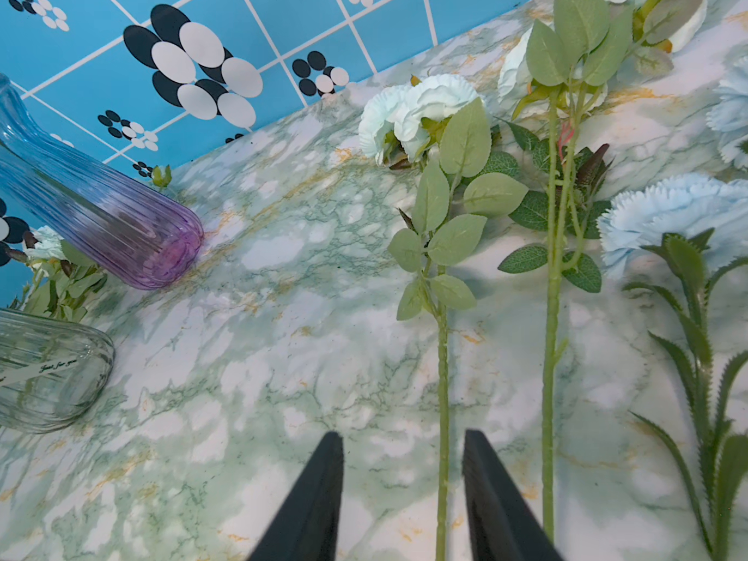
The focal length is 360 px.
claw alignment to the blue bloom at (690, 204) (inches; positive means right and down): [5.2, -1.1]
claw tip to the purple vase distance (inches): 16.6
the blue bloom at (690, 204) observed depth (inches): 6.5
